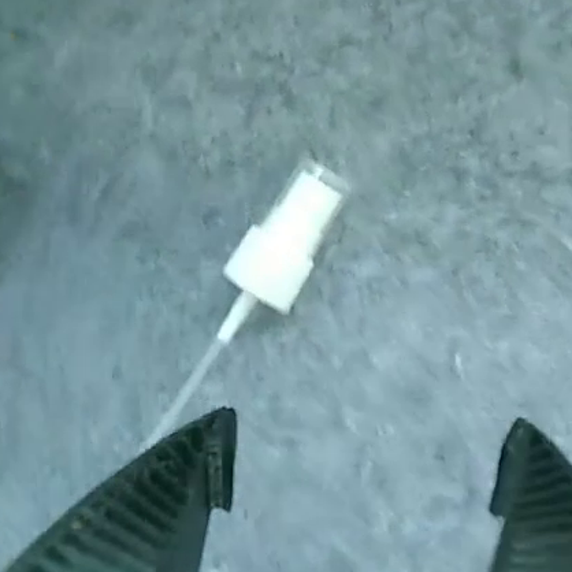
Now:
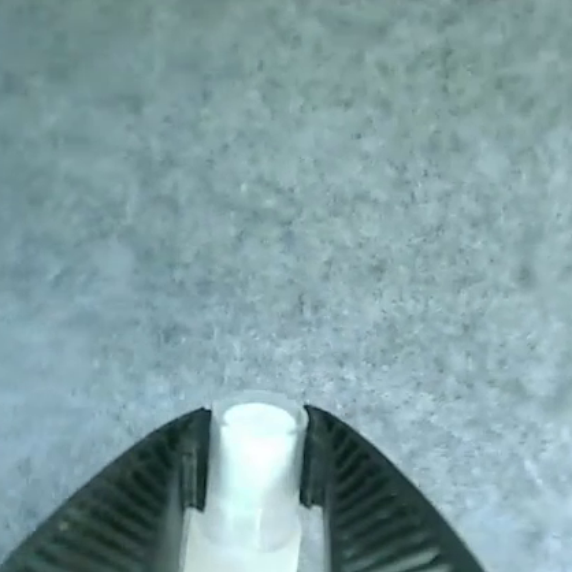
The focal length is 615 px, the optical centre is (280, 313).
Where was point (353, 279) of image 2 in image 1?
[356, 118]
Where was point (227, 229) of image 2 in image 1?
[236, 109]
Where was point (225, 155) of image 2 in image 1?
[217, 42]
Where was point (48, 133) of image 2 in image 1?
[64, 73]
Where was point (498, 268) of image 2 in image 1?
[489, 67]
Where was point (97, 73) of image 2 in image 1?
[91, 8]
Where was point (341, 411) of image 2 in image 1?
[379, 244]
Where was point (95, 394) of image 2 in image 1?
[159, 291]
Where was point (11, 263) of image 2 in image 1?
[62, 195]
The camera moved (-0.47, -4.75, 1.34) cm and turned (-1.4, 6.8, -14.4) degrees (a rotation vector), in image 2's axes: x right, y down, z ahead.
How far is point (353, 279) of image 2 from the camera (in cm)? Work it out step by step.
Match in image 1: (356, 118)
Lens distortion: small
With the camera's turn undone = (356, 118) rotated by (1.4, -6.8, 14.4) degrees = (331, 120)
Disparity in y = 120 - 279 = -159 px
Pixels from centre = 120 - 313 = -193 px
Depth = (focal length · move down - pixels from centre · move ahead) / disparity = (615 · (-4.75) - (-193) · 1.34) / (-159) = (-2921.25 - (-258.62)) / (-159) = -2662.63 / (-159) = 16.7 cm
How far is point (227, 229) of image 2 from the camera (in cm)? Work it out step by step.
Match in image 1: (236, 109)
Lens distortion: small
With the camera's turn undone = (236, 109) rotated by (1.4, -6.8, 14.4) degrees = (217, 76)
Disparity in y = 76 - 229 = -153 px
Pixels from centre = 76 - 313 = -237 px
Depth = (focal length · move down - pixels from centre · move ahead) / disparity = (615 · (-4.75) - (-237) · 1.34) / (-153) = (-2921.25 - (-317.58)) / (-153) = -2603.67 / (-153) = 17.0 cm
